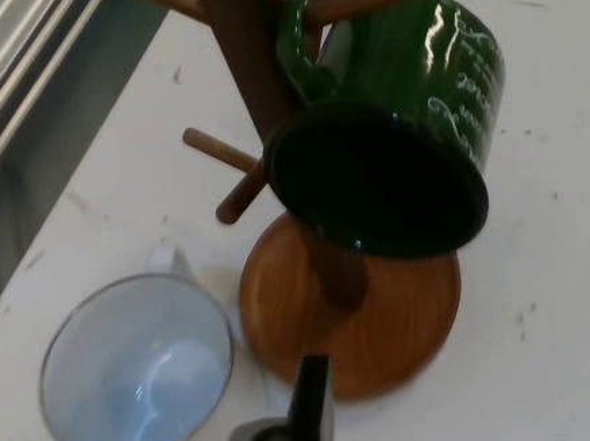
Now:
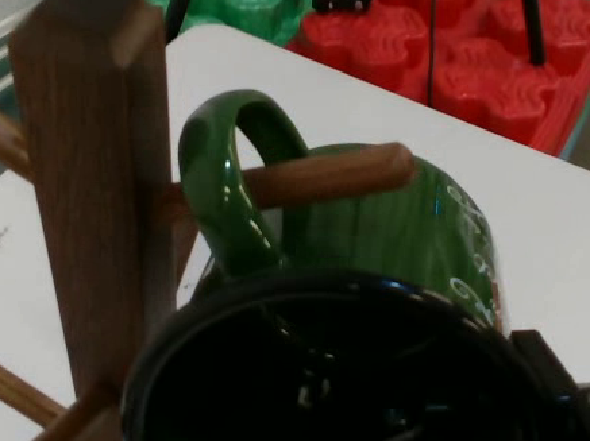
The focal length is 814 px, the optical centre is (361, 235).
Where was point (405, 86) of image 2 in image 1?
out of view
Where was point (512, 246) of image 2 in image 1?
out of view
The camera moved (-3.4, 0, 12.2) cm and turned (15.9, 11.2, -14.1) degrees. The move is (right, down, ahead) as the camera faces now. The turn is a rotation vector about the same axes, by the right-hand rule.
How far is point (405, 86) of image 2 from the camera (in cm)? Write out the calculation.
In image 1: out of view, so can't triangulate
Estimated depth ≈ 84.8 cm
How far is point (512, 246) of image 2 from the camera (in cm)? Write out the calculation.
In image 1: out of view, so can't triangulate
Estimated depth ≈ 59.1 cm
